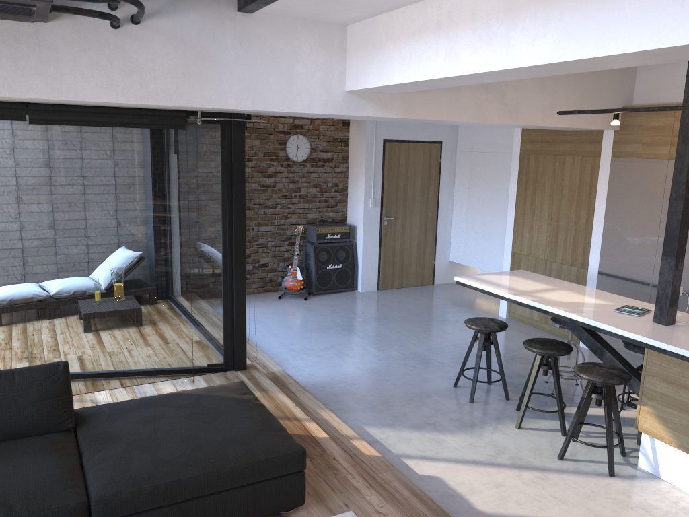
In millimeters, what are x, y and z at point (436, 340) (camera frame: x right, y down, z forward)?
(992, 784, 6443)

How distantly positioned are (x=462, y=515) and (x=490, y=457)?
733mm

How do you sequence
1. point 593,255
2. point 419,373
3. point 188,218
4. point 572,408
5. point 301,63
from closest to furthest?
point 301,63
point 188,218
point 572,408
point 419,373
point 593,255

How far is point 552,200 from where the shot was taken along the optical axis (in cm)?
657

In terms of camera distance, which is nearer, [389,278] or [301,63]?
[301,63]

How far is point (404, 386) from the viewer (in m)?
5.17

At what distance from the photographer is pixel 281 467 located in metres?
2.92

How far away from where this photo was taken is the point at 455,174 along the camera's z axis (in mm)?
8845

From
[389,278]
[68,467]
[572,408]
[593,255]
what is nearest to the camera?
[68,467]

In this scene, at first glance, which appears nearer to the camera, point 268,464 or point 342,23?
point 268,464

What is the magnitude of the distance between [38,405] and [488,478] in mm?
2641

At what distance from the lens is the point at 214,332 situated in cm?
484

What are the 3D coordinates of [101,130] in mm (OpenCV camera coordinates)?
(-1773, -999, 4361)

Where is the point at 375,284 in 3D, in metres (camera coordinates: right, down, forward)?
(0.44, 0.24, 8.54)

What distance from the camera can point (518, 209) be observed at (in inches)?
277

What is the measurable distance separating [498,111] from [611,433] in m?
2.69

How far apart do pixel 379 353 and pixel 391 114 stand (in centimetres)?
249

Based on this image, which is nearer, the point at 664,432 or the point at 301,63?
the point at 664,432

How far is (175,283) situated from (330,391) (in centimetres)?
155

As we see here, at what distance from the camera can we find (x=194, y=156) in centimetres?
452

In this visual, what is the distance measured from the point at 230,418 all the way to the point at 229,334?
5.47 ft

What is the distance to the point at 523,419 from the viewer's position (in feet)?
15.1

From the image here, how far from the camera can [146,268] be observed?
4.62 metres
